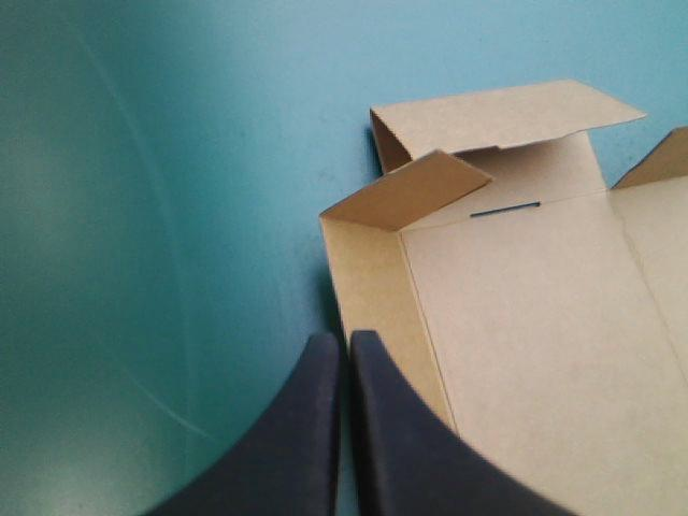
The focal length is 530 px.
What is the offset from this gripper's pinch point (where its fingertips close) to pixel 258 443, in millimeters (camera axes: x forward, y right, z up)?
(-45, -13, 2)

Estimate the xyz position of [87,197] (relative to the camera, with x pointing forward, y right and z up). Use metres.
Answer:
(0.405, -0.191, 0.026)

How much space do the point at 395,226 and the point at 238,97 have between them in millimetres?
172

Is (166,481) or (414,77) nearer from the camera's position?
(166,481)

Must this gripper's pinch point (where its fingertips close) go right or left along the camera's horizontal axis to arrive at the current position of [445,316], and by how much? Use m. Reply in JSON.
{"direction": "right", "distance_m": 0.077}

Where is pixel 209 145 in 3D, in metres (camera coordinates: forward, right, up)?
(0.427, -0.105, 0.069)

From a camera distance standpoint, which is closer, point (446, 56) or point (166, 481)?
point (166, 481)

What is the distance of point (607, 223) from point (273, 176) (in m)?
0.271

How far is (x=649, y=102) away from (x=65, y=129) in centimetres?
49.2

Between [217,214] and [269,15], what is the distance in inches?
7.56

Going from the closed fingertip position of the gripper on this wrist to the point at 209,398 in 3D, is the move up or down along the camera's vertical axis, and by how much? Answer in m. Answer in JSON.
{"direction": "down", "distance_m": 0.083}

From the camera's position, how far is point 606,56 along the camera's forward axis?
486 mm

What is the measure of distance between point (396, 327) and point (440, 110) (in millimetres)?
181

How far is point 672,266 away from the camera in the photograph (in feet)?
1.389

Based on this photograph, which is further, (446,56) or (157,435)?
(446,56)

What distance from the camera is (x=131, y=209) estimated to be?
1.328 ft

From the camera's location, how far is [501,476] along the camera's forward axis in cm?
6.5

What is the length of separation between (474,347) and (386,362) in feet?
1.017

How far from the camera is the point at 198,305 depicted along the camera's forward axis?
1.262ft

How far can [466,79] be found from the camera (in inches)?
18.38

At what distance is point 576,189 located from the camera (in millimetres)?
439

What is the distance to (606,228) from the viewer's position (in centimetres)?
42.9

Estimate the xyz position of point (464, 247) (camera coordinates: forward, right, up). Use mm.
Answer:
(415, 98, -13)

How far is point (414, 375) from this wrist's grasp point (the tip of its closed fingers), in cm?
25.3

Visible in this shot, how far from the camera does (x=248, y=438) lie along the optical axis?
0.252ft
